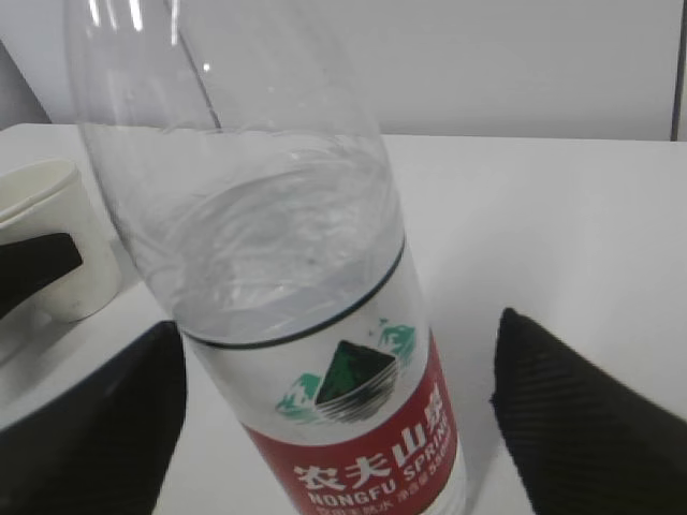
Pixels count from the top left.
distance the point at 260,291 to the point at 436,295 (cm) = 19
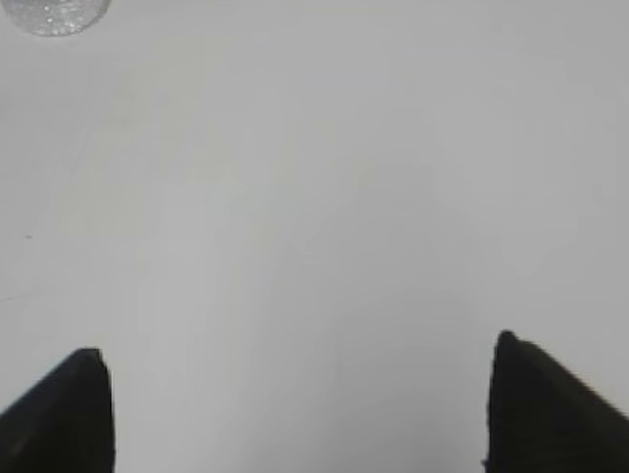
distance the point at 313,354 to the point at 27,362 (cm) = 13
